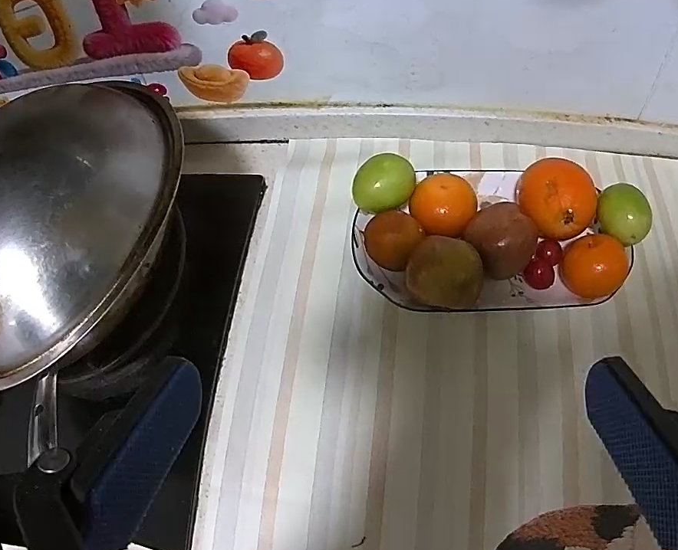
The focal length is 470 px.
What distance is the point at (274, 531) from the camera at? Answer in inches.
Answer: The point at (274, 531) sits about 13.7 in away.
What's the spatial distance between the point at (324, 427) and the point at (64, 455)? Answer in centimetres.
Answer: Roughly 32.6 cm in a straight line.
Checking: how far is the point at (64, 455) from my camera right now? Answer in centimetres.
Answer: Roughly 7.9 cm.
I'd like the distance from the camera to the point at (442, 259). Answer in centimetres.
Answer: That's 36.5 cm.
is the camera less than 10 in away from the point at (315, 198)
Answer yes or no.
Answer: no
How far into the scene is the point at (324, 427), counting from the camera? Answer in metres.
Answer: Estimated at 0.389 m.
